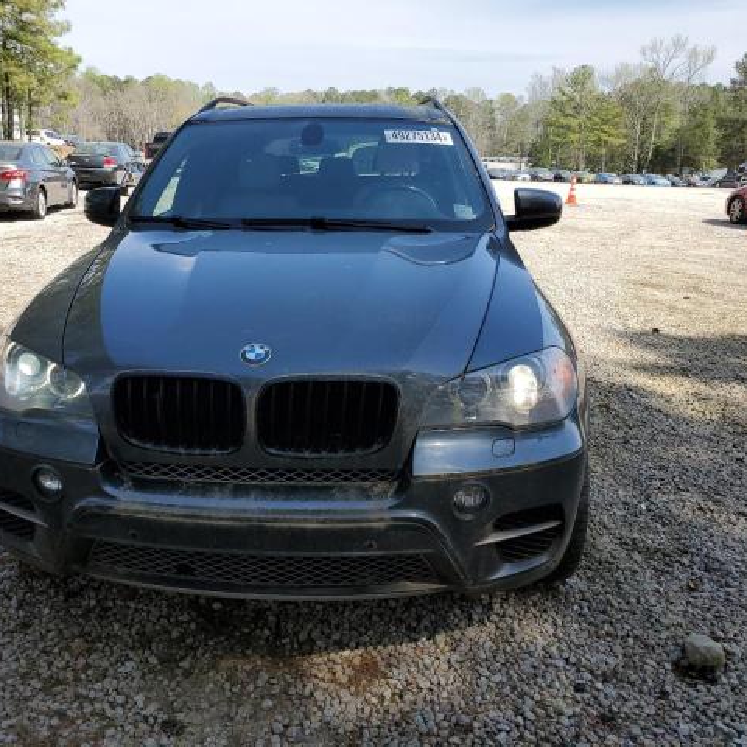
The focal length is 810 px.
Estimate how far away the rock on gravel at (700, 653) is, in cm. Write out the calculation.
Edges: (679, 655), (726, 655)
True span ≈ 14.3 cm
Apparent span = 726 - 679 = 47 px
Distance = focal length × true span / apparent span = 810 × 14.3 / 47 = 246.4 cm
